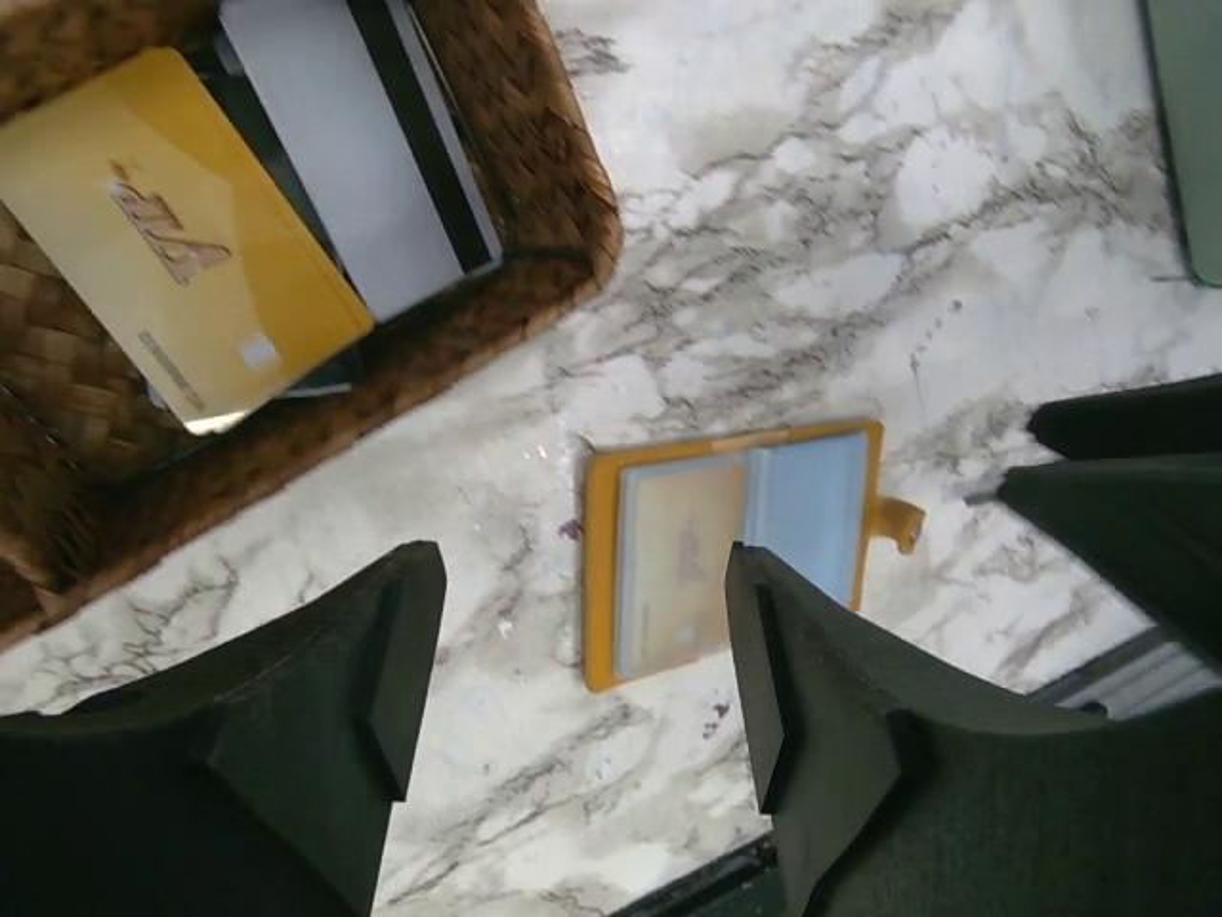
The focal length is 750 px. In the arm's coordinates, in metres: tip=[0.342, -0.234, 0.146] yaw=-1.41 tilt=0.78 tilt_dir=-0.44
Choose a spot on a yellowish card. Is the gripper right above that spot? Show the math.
Yellowish card: pixel (128, 176)
Where the gripper would land: (414, 440)
Error right in the picture ≈ -0.073 m
Error up in the picture ≈ 0.082 m
Picture right, in the arm's axes = (cos(yaw), sin(yaw)) = (cos(-1.41), sin(-1.41)) = (0.160, -0.987)
Picture up, in the arm's axes = (-sin(yaw), cos(yaw)) = (0.987, 0.160)
Move = error right × picture right + error up × picture up = -0.073 × (0.160, -0.987) + 0.082 × (0.987, 0.160) = (0.069, 0.085) m
Target = tip + move = (0.342, -0.234) + (0.069, 0.085) = (0.411, -0.149) m
Length of the move = √(0.069² + 0.085²) = 0.109 m
Lined up (within 0.02 m)? 0.109 ≥ 0.02, so no
